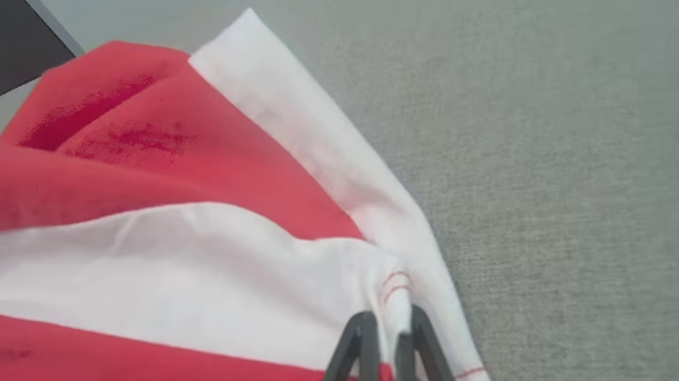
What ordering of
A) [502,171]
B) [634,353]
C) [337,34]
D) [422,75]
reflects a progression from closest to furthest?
[634,353], [502,171], [422,75], [337,34]

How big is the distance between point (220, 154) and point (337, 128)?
0.128 feet

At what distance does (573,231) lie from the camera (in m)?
0.121

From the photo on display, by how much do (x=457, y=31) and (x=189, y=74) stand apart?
0.340ft

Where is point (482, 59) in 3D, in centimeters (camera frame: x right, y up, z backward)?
(5.2, 4.6, -18.7)

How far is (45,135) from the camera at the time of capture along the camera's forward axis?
194mm

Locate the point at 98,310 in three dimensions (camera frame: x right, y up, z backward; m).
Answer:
(-0.070, -0.035, -0.146)

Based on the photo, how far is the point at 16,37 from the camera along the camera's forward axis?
63.23 inches

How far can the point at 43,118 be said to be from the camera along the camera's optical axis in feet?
0.640

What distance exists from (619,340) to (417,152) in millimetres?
88

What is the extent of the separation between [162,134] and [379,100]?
0.078 m

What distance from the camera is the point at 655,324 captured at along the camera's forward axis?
3.86 inches

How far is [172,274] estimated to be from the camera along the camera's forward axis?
5.71 inches

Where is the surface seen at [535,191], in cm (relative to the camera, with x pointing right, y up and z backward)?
(5.3, 0.0, -13.5)

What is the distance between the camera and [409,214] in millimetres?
139

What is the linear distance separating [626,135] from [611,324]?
58 millimetres

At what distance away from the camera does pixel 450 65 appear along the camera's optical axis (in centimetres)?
19.3

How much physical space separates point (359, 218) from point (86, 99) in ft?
0.373

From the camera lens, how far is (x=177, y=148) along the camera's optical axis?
172 mm

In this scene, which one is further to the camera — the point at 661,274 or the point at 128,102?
the point at 128,102

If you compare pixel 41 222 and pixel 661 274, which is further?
pixel 41 222

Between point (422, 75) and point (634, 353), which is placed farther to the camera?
point (422, 75)

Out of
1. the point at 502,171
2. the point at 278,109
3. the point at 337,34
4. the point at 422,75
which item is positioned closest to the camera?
the point at 502,171
